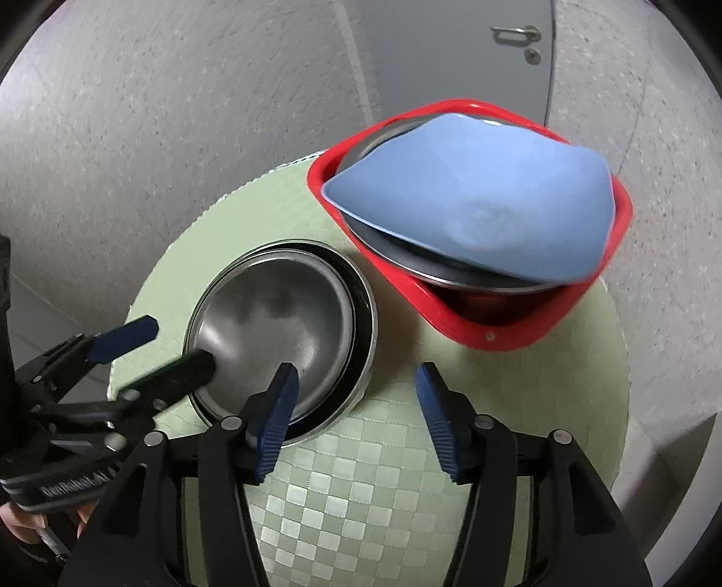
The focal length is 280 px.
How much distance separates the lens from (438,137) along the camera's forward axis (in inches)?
7.92

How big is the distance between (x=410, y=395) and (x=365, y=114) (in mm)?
1355

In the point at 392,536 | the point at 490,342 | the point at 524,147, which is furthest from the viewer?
the point at 524,147

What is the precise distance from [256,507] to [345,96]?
4.479 feet

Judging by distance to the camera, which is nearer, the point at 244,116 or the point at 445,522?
the point at 445,522

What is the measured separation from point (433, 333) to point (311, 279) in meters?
0.10

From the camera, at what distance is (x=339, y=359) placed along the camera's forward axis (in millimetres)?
145

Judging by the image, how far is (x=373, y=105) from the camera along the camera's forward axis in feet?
3.57

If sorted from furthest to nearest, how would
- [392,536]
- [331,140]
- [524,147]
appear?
[331,140] → [524,147] → [392,536]

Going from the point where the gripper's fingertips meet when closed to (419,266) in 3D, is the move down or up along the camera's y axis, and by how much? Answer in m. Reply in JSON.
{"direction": "up", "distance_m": 0.053}

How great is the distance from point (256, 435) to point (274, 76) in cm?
117.7

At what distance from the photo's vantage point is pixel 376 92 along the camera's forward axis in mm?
1017

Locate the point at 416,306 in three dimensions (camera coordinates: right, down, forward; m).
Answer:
(0.028, 0.003, 0.130)

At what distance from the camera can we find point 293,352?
0.16 meters

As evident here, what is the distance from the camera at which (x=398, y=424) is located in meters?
0.17

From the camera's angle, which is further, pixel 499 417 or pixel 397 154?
pixel 397 154

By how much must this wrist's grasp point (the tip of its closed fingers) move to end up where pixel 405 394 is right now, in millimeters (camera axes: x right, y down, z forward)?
(32, 27, 50)

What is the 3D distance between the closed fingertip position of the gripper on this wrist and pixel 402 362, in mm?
69

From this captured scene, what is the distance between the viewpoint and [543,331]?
4.19 inches

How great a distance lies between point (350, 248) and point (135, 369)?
283 millimetres

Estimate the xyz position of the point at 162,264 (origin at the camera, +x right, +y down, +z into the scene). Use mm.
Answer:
(-266, -48, 314)

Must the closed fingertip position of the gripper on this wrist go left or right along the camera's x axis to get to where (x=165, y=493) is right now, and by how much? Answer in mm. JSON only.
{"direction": "left", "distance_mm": 50}

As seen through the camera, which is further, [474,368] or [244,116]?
[244,116]

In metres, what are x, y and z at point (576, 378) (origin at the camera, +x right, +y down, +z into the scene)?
(0.159, 0.057, 0.148)

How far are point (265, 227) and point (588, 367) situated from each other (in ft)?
1.09

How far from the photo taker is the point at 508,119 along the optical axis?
190 millimetres

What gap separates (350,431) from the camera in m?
0.17
